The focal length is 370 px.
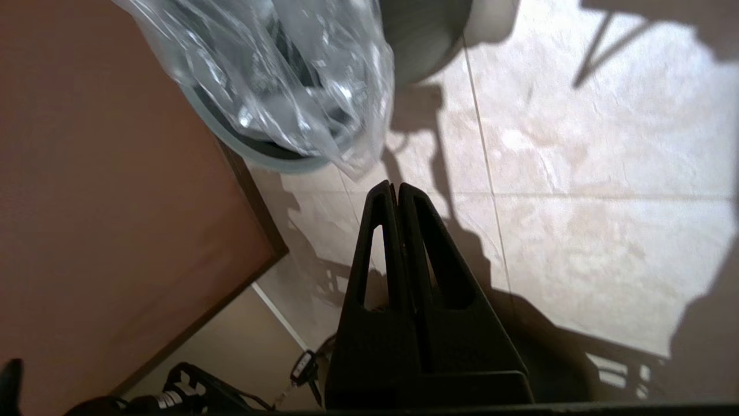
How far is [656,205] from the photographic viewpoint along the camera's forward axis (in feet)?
1.506

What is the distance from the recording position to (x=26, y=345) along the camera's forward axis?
0.631m

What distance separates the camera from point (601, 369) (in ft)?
2.121

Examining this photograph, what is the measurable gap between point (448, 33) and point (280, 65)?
0.885ft

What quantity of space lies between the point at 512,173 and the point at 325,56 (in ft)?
1.235

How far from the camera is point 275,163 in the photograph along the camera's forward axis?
38.1 cm

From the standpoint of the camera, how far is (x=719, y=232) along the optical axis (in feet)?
1.429

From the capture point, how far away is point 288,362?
1369 mm

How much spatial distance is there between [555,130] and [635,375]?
0.447 metres

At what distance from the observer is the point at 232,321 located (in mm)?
1211

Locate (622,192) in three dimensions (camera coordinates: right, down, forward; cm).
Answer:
(32.5, -2.2, 47.3)

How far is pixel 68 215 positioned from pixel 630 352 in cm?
99.0

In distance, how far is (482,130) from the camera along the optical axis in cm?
53.6

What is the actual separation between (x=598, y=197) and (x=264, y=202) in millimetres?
762

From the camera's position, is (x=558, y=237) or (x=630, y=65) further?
(x=558, y=237)

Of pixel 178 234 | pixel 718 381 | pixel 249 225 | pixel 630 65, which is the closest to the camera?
pixel 630 65

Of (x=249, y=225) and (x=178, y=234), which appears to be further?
(x=249, y=225)

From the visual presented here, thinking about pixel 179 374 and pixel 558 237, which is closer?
pixel 558 237

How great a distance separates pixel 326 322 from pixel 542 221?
78.1 cm

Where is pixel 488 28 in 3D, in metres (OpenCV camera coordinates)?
(0.148, -0.226, 0.460)

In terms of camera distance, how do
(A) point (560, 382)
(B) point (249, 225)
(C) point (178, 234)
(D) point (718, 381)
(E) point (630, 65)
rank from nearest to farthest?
(E) point (630, 65), (D) point (718, 381), (A) point (560, 382), (C) point (178, 234), (B) point (249, 225)

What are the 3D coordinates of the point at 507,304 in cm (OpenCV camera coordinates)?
(25.6, 17.6, 68.8)

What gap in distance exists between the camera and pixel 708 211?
16.96 inches
